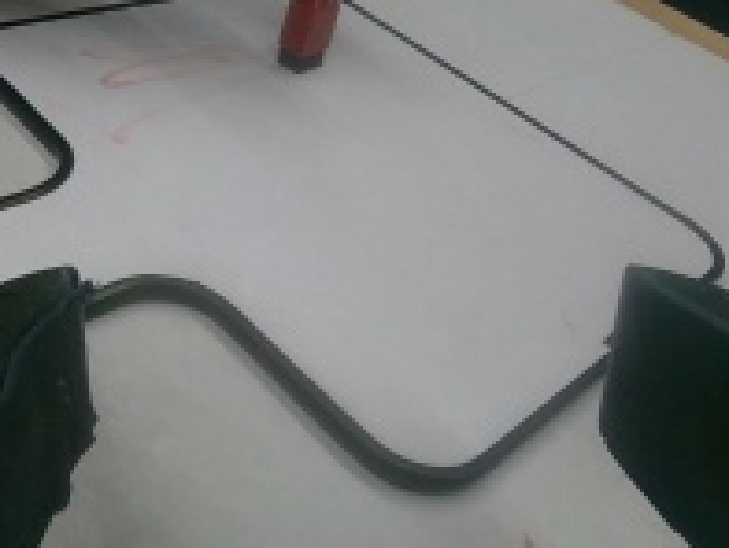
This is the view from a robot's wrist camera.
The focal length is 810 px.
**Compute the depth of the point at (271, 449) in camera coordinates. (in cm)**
16.5

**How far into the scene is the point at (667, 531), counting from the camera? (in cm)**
18.0

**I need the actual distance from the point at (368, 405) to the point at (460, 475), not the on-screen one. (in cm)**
2.4

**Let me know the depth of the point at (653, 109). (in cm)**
34.7

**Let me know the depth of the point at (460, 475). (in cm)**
16.8

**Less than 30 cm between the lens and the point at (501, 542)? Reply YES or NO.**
YES.

